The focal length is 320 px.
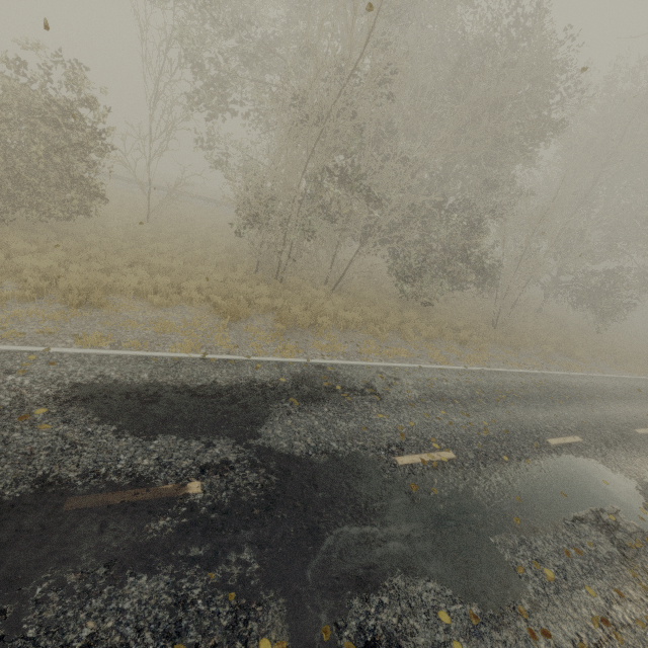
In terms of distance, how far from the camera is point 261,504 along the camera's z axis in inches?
177

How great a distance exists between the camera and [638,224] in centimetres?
2014

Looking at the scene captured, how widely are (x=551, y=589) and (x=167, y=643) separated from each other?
5084mm

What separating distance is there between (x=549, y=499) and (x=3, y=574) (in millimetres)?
8222

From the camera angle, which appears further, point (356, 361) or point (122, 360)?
point (356, 361)

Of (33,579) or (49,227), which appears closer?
(33,579)

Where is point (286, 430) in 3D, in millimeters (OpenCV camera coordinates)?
(-699, 1968, 5969)

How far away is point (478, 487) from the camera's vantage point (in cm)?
607

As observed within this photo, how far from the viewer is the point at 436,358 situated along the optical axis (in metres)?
11.8

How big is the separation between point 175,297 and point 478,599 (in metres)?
9.78

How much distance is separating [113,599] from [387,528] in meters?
3.39

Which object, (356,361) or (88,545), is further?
(356,361)

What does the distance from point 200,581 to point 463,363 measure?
36.5 feet

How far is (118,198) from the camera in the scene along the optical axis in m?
20.5

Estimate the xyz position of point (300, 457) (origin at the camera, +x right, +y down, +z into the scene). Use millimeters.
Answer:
(-403, 2254, 5484)

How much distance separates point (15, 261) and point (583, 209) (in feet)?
106

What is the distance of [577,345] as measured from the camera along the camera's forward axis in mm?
20578

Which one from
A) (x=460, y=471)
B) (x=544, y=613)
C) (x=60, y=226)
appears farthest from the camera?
(x=60, y=226)

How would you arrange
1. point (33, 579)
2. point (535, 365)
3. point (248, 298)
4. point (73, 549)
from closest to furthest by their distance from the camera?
1. point (33, 579)
2. point (73, 549)
3. point (248, 298)
4. point (535, 365)

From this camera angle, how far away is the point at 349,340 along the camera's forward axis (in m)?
11.3

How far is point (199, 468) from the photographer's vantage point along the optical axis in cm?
474

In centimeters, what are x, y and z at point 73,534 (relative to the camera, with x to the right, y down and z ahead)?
(-275, 231, 356)

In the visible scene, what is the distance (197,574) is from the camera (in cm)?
356
